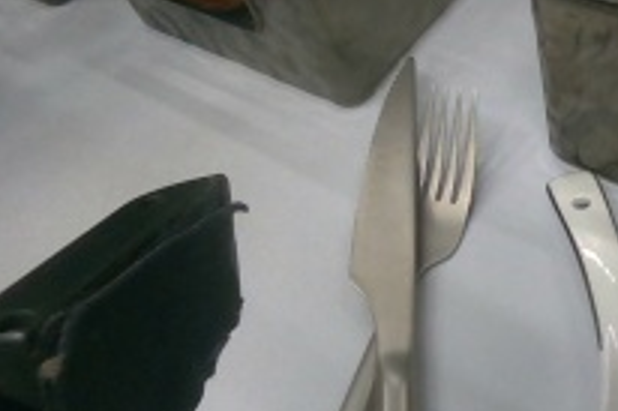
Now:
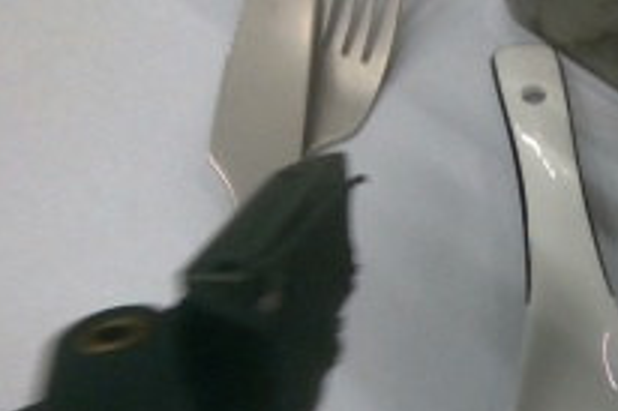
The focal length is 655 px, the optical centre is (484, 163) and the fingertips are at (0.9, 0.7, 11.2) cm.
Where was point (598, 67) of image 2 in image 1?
out of view
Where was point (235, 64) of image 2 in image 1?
[360, 217]
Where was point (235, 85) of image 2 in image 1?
[362, 231]
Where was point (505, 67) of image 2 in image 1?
[557, 189]
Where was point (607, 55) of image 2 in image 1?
out of view
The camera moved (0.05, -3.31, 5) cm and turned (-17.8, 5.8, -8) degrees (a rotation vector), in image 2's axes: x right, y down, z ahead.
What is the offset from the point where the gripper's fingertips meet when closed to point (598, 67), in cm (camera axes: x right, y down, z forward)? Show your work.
Match in image 1: out of view, so can't triangulate
Estimated depth ≈ 16.4 cm
Right of the camera = (x - centre x) * depth / focal length = (598 - 484) * 16.4 / 655 = 2.9 cm
Down from the camera = (y - centre y) * depth / focal length = (67 - 163) * 16.4 / 655 = -2.4 cm
Offset = (right, down, depth) - fingertips = (2.9, -2.4, 16.4) - (0.9, 0.7, 11.2) = (2.0, -3.1, 5.2) cm
Would closing now pinch that exact spot? no
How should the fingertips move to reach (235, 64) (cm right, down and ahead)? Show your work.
Match in image 1: (360, 217)
Lens distortion: small
Without the rotation = (360, 217) rotated by (17.8, -5.8, 8) degrees = (293, -14)
Disparity in y = -14 - 64 = -78 px
Pixels from centre = -14 - 163 = -177 px
Depth = (focal length * move down - pixels from centre * move ahead) / disparity = (655 * (-3.31) - (-177) * 5) / (-78) = (-2168.05 - (-885)) / (-78) = -1283.05 / (-78) = 16.4 cm
Right of the camera = (x - centre x) * depth / focal length = (235 - 484) * 16.4 / 655 = -6.2 cm
Down from the camera = (y - centre y) * depth / focal length = (64 - 163) * 16.4 / 655 = -2.5 cm
Offset = (right, down, depth) - fingertips = (-6.2, -2.5, 16.4) - (0.9, 0.7, 11.2) = (-7.1, -3.2, 5.2) cm
Would closing now pinch that exact spot? no
